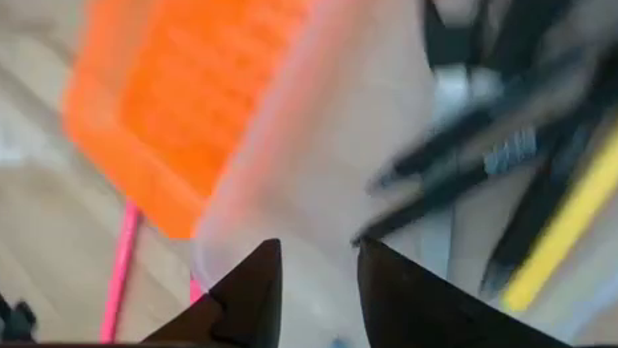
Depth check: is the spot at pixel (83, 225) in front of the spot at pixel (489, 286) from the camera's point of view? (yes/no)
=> No
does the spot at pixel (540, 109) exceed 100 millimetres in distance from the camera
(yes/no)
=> Yes
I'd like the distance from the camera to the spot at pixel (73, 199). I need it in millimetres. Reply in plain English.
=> The spot at pixel (73, 199) has a depth from the camera of 326 millimetres.
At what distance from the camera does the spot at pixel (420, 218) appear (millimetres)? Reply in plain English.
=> The distance between the lens and the spot at pixel (420, 218) is 175 millimetres.
